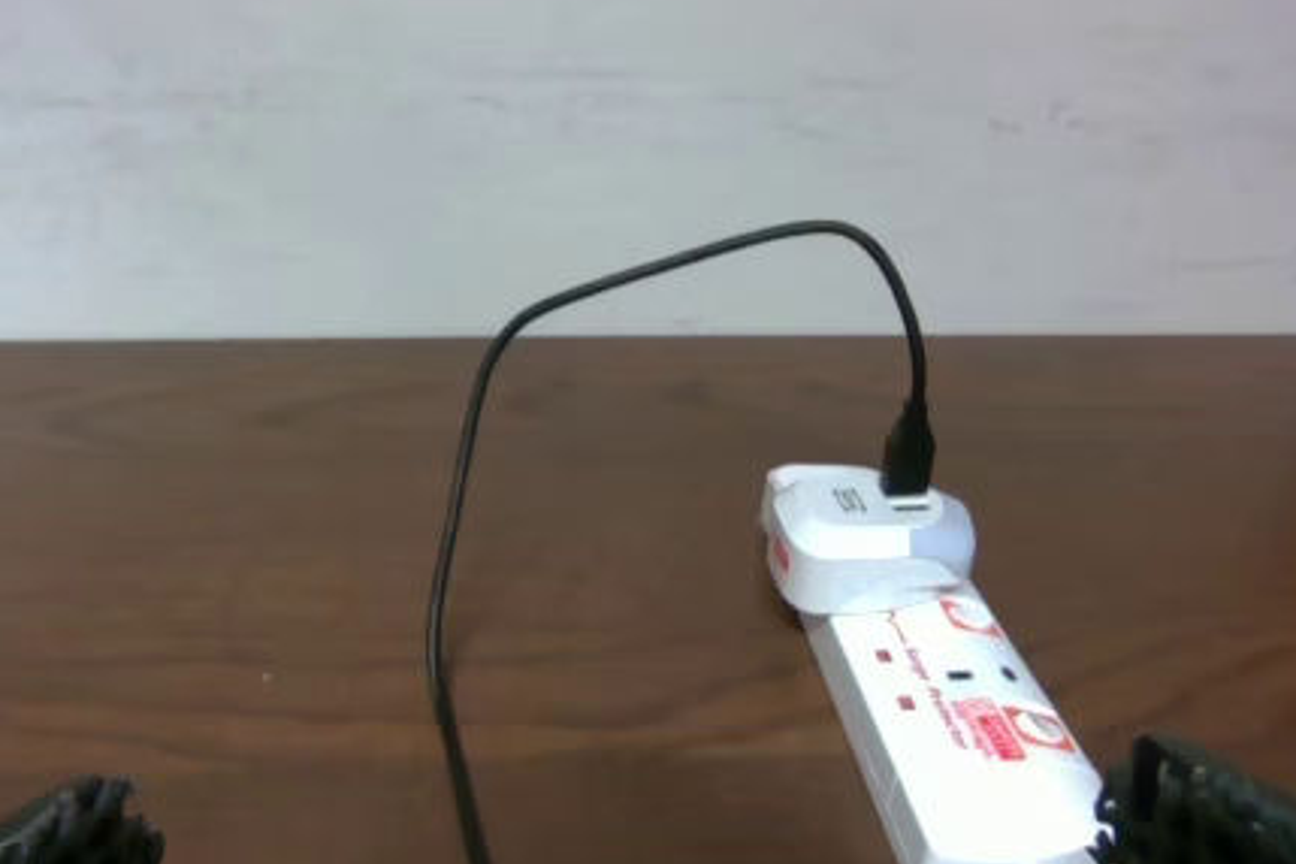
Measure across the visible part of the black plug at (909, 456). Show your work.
Real size ≈ 3.3 cm
Endpoints: (909, 400), (909, 493)
Apparent size = 493 - 400 = 93 px
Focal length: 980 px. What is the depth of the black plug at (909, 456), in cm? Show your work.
Distance from the camera = focal length × real size / apparent size = 980 × 3.3 / 93 = 34.8 cm
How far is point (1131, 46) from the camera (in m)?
0.550
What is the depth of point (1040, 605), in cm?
39.2
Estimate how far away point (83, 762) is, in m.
0.314
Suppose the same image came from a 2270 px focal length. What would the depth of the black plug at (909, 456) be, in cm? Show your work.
Distance from the camera = focal length × real size / apparent size = 2270 × 3.3 / 93 = 80.5 cm
